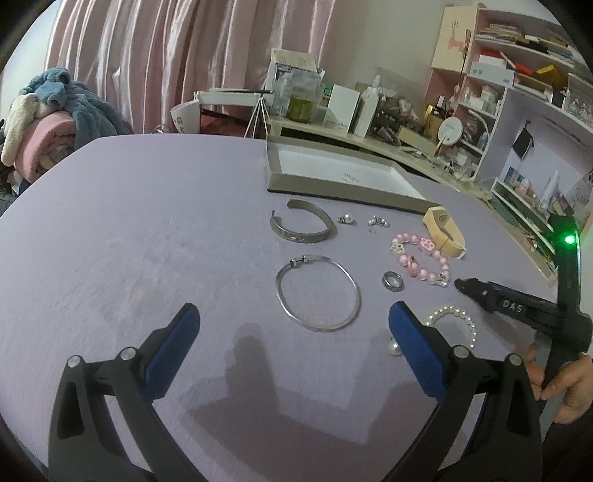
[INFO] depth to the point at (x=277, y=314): 0.15 metres.
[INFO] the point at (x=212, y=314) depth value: 0.14 metres.
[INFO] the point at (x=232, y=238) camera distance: 0.20 metres.
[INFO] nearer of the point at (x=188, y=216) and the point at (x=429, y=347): The point at (x=429, y=347).
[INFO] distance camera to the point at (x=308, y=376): 0.12 metres.
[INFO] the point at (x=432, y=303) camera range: 0.19 metres.
